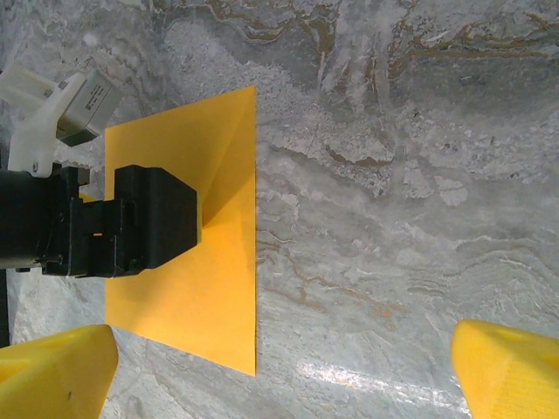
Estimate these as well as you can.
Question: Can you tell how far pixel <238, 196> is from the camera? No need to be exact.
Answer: 240 millimeters.

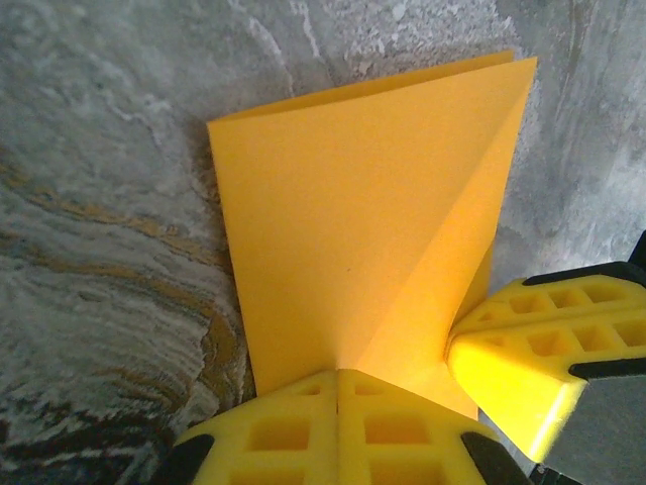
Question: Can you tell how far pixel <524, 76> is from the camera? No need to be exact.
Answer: 114 millimeters.

